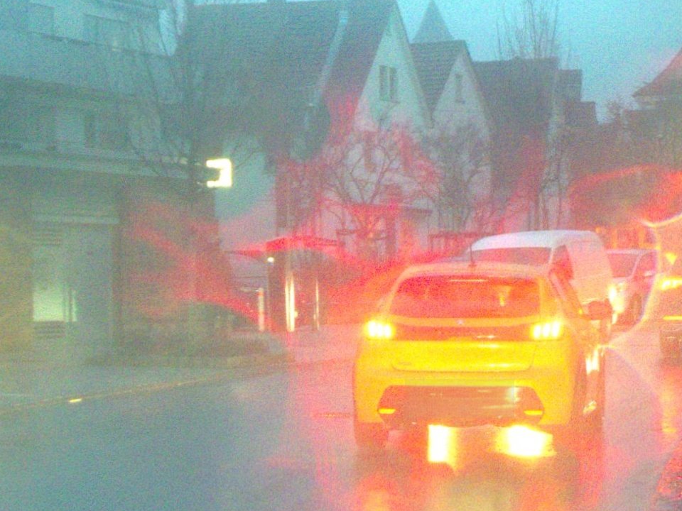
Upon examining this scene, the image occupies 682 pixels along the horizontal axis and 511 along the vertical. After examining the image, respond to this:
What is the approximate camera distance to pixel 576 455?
17366mm

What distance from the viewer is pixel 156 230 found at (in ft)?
131

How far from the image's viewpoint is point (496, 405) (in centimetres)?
1739

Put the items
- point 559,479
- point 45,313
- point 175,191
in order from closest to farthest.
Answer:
point 559,479
point 45,313
point 175,191

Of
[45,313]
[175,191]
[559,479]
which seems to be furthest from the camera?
[175,191]

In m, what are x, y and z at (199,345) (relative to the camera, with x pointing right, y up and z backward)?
(-2.02, -1.28, -34.61)

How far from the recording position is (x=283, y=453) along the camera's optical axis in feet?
57.1

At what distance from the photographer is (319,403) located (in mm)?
17548

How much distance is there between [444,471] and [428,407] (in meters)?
0.47

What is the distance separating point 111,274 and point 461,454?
2175 centimetres

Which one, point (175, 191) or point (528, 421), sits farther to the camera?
point (175, 191)

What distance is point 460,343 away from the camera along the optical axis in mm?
17472

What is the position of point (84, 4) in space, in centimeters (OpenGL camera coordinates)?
(-727, 706, -6896)

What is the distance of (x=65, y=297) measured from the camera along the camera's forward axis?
37.6 m

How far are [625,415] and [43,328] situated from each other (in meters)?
20.2

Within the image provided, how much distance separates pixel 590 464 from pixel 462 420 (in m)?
0.96

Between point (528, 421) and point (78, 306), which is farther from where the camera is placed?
point (78, 306)

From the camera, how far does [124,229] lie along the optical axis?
3908 cm

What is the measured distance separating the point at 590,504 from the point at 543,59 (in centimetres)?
3012

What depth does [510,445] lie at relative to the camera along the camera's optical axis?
17378 mm

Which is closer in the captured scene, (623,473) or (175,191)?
(623,473)

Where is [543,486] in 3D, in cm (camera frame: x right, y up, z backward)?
(144, -163, -1731)

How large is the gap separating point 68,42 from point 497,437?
49.1 m
